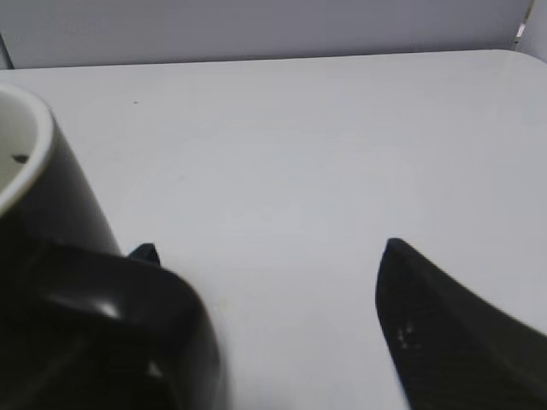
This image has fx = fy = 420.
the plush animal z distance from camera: no plush animal in view
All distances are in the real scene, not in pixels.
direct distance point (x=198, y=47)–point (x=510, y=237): 235 millimetres
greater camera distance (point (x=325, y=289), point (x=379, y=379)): point (x=325, y=289)
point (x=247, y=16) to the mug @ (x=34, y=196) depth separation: 220 millimetres
